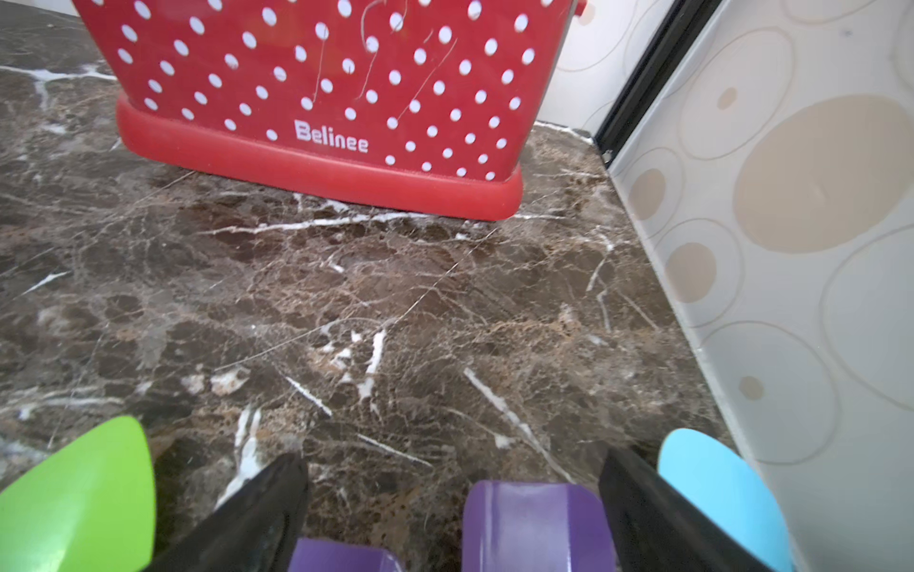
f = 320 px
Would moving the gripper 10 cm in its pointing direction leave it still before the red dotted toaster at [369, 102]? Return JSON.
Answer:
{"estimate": true}
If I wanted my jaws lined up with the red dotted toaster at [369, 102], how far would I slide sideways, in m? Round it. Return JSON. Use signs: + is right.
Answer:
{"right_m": -0.05}
